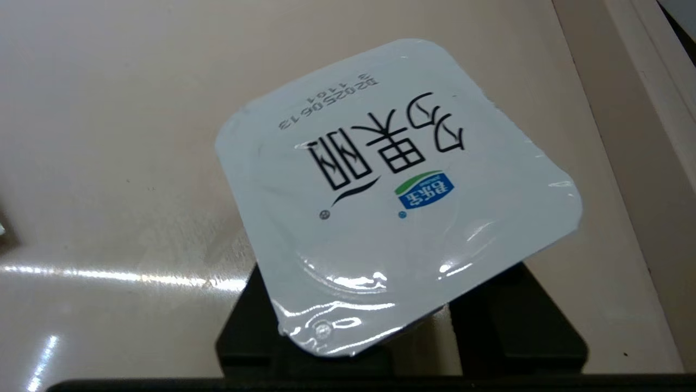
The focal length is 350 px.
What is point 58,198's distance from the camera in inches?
4.83

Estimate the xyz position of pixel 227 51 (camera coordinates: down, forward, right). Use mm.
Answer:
(-68, 164, -56)

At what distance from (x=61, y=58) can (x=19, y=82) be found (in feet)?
0.060

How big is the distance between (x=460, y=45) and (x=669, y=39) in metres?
0.088

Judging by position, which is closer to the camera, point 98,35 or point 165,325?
point 165,325

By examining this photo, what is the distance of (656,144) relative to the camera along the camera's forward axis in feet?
0.445

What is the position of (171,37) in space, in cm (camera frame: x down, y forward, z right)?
(-7.4, 16.4, -8.2)

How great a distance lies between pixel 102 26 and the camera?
0.164 meters

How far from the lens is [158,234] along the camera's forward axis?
120mm

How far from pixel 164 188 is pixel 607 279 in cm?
16.3

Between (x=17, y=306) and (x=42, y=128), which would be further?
(x=42, y=128)

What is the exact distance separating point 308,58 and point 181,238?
0.098 metres

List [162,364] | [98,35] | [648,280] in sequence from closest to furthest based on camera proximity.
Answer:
[162,364] < [648,280] < [98,35]

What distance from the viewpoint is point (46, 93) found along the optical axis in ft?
0.468

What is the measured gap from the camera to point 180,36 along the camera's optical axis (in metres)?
0.165

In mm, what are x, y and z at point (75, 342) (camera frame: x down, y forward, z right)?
(41, 103, -79)

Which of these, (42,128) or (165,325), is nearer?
(165,325)

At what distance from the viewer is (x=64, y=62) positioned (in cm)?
15.1

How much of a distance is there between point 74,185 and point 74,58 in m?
0.066

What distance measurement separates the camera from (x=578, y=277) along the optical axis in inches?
5.02

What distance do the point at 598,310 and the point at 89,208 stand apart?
0.179m

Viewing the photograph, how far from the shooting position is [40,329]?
0.340 feet

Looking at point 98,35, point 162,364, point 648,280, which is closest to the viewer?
point 162,364
